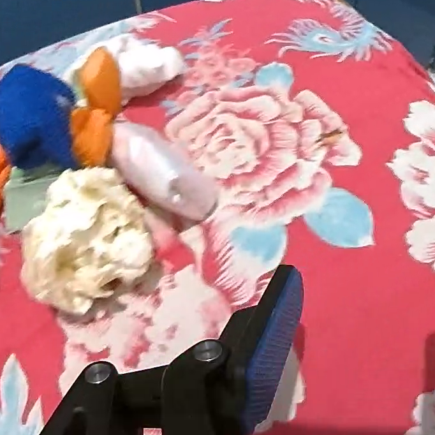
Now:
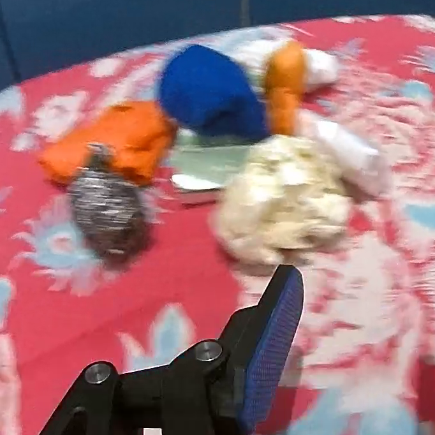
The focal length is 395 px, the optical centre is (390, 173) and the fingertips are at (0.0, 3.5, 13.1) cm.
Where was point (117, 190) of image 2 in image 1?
out of view
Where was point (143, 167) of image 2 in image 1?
out of view
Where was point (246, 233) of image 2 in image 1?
[45, 285]
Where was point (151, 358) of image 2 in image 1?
[1, 409]
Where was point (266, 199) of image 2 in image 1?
[56, 248]
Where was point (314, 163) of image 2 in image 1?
[102, 199]
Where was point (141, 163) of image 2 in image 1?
out of view
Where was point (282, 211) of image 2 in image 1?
[82, 256]
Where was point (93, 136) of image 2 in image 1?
out of view
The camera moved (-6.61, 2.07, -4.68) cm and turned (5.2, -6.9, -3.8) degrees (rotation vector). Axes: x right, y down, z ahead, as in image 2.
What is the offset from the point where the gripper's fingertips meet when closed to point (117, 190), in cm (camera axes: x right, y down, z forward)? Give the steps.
Match in image 1: out of view, so can't triangulate
Depth ≈ 16.7 cm
Right of the camera ≈ -14.0 cm
Down from the camera ≈ 0.9 cm
Offset = (right, down, depth) - fingertips = (-14.0, 0.9, 16.7) - (0.0, 3.5, 13.1) = (-14.0, -2.6, 3.6) cm
Would the fingertips close on that exact spot? no
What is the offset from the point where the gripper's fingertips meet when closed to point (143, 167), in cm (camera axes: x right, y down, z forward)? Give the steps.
Match in image 1: out of view, so can't triangulate
Depth ≈ 20.6 cm
Right of the camera ≈ -15.0 cm
Down from the camera ≈ -0.4 cm
Offset = (right, down, depth) - fingertips = (-15.0, -0.4, 20.6) - (0.0, 3.5, 13.1) = (-15.0, -3.9, 7.5) cm
Would the fingertips close on that exact spot? no
